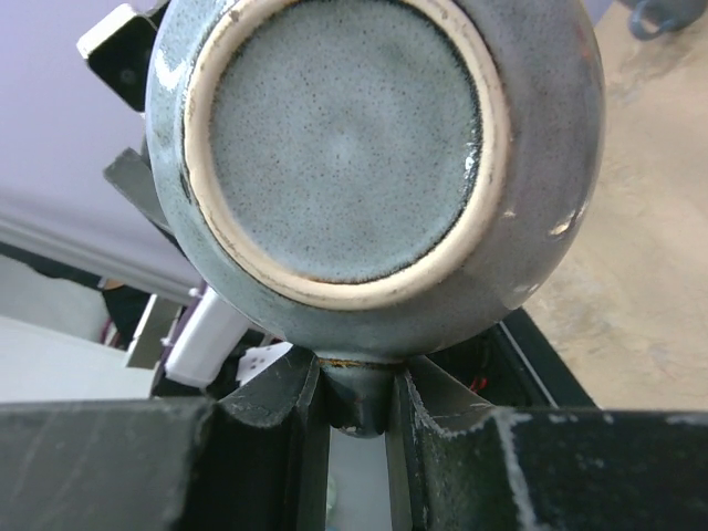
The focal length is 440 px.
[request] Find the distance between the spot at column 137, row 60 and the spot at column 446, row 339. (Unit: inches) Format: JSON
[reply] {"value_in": 9.9}
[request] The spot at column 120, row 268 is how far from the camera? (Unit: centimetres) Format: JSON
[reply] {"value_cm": 69.4}
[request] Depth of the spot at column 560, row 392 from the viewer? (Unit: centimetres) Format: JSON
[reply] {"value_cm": 43.5}
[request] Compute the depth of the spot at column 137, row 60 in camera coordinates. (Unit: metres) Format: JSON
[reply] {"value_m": 0.243}
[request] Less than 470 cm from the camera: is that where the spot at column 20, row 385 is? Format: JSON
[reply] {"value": true}
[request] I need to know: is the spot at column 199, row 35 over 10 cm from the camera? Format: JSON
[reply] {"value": false}
